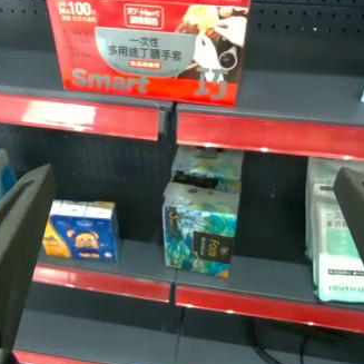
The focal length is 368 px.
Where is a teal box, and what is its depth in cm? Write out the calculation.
Position in the image: (201, 215)
Edge pixels: (164, 224), (234, 235)
Span in pixels = √((234 - 164)² + (235 - 224)²) = 71 px
Actual span ≈ 12.7 cm
Distance from the camera = focal length × actual span / span in pixels = 368 × 12.7 / 71 = 65.8 cm
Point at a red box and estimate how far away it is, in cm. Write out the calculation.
Position in the image: (147, 44)
Edge pixels: (54, 34), (243, 49)
Span in pixels = √((243 - 54)² + (49 - 34)²) = 190 px
Actual span ≈ 23.3 cm
Distance from the camera = focal length × actual span / span in pixels = 368 × 23.3 / 190 = 45.1 cm
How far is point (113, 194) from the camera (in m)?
0.913
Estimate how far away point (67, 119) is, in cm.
48.8
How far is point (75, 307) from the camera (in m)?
1.057
